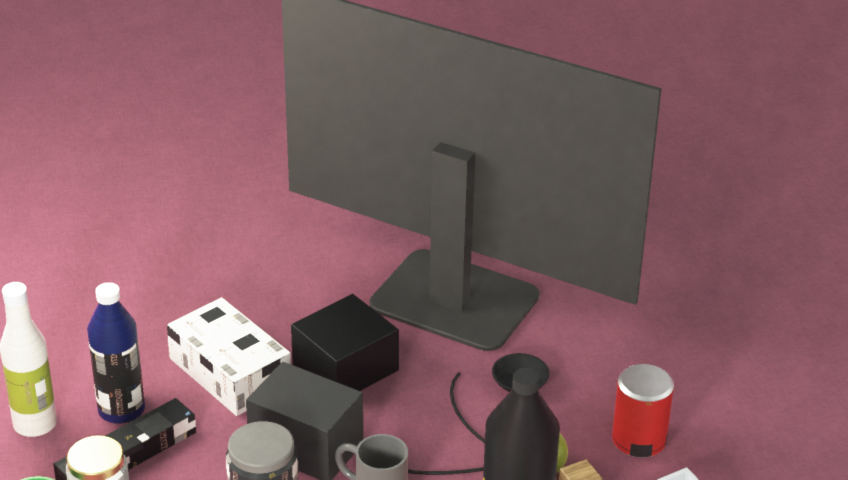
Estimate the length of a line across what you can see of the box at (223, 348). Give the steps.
Actual span ≈ 11.2 cm
Edge pixels: (197, 380), (249, 320)
Span in pixels = √((249 − 197)² + (380 − 320)²) = 79 px
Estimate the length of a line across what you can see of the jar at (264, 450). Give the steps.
Actual span ≈ 8.6 cm
Edge pixels: (227, 450), (296, 450)
Span in pixels = 296 − 227 = 69 px
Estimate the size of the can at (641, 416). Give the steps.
Actual span ≈ 12.6 cm
Edge pixels: (636, 456), (648, 364)
Span in pixels = √((648 − 636)² + (456 − 364)²) = 93 px
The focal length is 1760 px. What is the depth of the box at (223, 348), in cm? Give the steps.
Depth = focal length × actual span ÷ span in pixels = 1760 × 11.2 ÷ 79 = 249.5 cm
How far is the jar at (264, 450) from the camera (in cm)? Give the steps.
Depth = focal length × actual span ÷ span in pixels = 1760 × 8.6 ÷ 69 = 219.4 cm
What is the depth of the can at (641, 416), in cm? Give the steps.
Depth = focal length × actual span ÷ span in pixels = 1760 × 12.6 ÷ 93 = 238.5 cm
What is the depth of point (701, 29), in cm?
331.0
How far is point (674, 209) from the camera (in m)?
2.841
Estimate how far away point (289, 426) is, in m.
2.305
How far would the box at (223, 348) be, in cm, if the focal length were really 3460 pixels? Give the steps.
Depth = focal length × actual span ÷ span in pixels = 3460 × 11.2 ÷ 79 = 490.5 cm
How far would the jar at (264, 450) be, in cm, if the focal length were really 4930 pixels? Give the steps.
Depth = focal length × actual span ÷ span in pixels = 4930 × 8.6 ÷ 69 = 614.5 cm
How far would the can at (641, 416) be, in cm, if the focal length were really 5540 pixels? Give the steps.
Depth = focal length × actual span ÷ span in pixels = 5540 × 12.6 ÷ 93 = 750.6 cm
